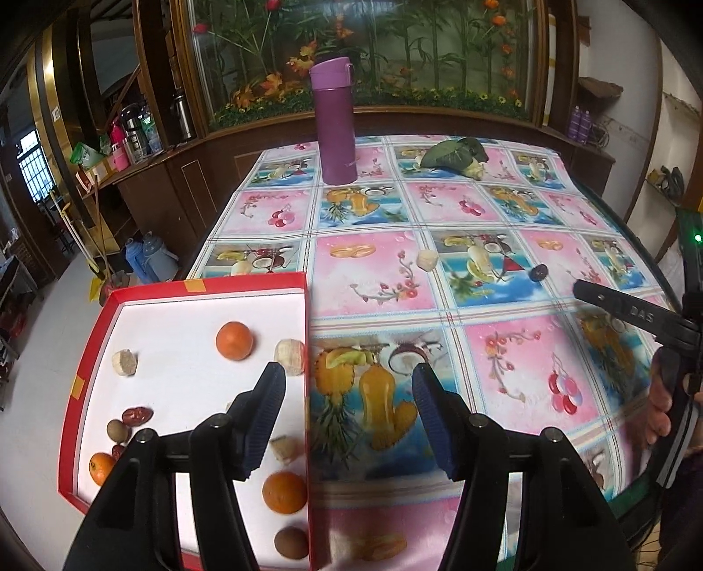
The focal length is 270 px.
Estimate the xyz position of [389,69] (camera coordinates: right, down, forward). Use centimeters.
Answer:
(19.5, -108.0, 93.9)

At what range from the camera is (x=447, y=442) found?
0.227ft

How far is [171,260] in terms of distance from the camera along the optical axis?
4.358 feet

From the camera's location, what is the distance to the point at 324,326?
0.821 feet

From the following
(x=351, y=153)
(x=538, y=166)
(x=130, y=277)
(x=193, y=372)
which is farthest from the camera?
(x=130, y=277)

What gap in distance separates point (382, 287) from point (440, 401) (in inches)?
7.72

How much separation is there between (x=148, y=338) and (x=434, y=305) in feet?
0.99

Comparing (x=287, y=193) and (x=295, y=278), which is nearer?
(x=295, y=278)

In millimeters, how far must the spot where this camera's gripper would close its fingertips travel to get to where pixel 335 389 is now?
87

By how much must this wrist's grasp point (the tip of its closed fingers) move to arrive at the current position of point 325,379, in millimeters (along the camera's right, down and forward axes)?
(-19, 33, 84)

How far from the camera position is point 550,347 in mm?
209

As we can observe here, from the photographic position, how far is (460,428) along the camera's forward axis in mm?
72

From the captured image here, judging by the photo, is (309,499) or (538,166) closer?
(309,499)

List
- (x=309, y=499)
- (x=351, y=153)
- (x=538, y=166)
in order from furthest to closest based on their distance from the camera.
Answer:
(x=538, y=166)
(x=351, y=153)
(x=309, y=499)

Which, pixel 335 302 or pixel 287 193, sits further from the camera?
pixel 287 193

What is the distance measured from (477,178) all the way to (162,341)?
0.56 meters

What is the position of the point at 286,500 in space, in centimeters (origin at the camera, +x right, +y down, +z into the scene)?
(-3.8, 12.4, 12.7)

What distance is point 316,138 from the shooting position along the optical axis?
3.693 feet

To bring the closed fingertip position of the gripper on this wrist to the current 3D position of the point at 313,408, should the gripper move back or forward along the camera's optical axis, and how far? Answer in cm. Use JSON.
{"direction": "forward", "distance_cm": 6.8}

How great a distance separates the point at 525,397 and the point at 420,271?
17.0 cm

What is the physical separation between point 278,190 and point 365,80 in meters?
1.03

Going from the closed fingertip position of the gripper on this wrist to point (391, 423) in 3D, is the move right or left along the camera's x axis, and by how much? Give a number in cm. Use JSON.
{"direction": "right", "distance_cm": 3.2}

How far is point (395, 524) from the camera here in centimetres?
13.3

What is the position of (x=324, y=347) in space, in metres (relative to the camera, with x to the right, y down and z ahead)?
(-0.021, 0.044, 0.235)

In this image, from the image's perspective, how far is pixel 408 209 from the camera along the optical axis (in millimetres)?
372

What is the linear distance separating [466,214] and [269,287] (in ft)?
0.96

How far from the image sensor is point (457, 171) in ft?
1.52
